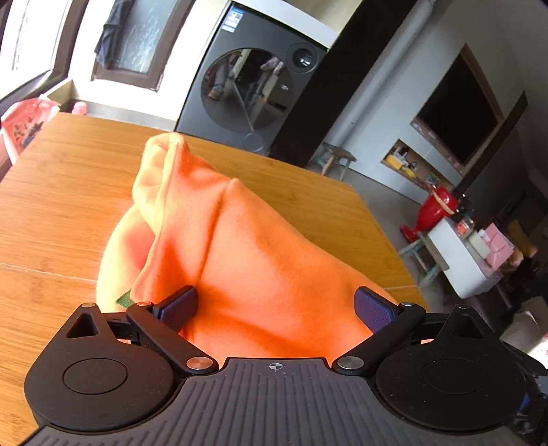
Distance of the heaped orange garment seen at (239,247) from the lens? Approximately 15.2 centimetres.
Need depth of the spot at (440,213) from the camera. Approximately 175.2 centimetres.
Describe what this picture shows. A gripper's camera looks down at a crumpled orange cloth on a wooden table, with a front-loading washing machine and other household items in the room behind it.
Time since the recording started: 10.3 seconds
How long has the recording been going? It has been going for 10.3 seconds.
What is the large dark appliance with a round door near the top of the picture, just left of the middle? It is a front-loading washing machine.
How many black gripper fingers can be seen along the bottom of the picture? There are two black gripper fingers.
